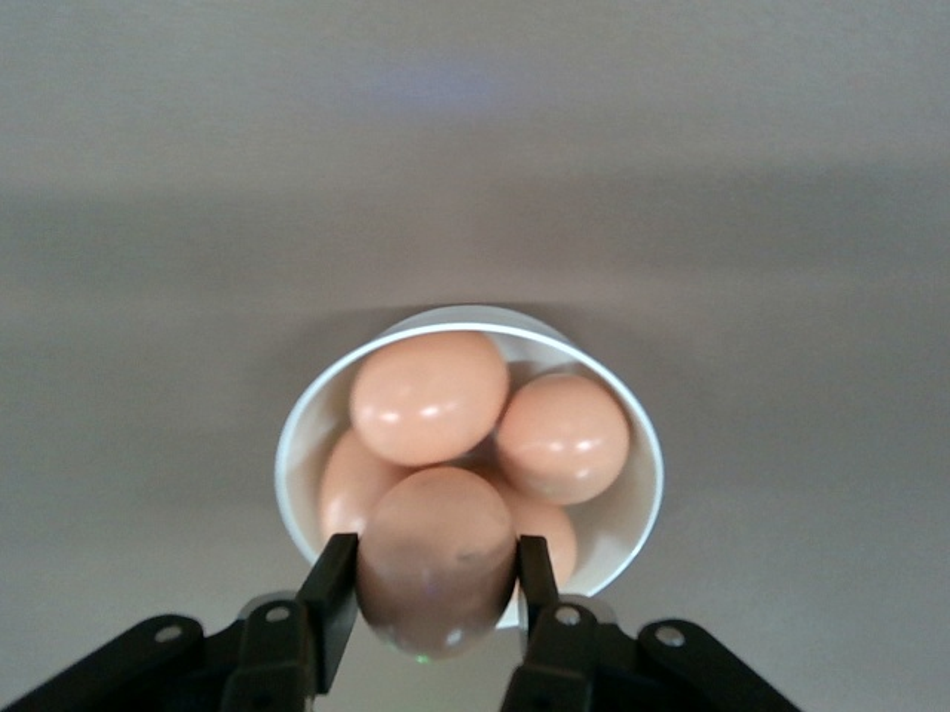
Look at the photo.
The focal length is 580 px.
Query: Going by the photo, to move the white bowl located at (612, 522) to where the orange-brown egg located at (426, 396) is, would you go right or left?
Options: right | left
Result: left
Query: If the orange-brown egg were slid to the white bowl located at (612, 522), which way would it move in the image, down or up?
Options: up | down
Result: down
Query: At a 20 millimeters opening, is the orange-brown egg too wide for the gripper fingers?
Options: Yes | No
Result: Yes
